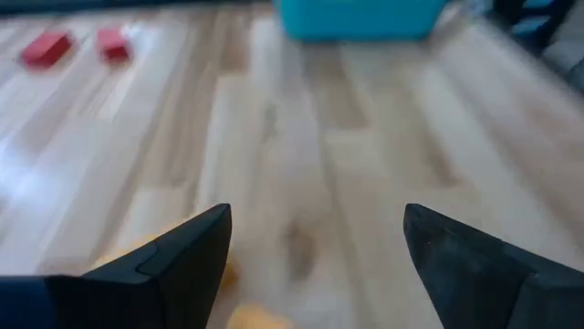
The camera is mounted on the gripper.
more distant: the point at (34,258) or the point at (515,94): The point at (515,94).
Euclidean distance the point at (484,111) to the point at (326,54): 164 millimeters.
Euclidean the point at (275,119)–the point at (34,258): 183 millimeters.
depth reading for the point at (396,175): 204 millimeters.
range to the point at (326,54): 321 millimeters.
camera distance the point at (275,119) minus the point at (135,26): -141 millimeters.
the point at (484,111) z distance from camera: 247 millimeters.
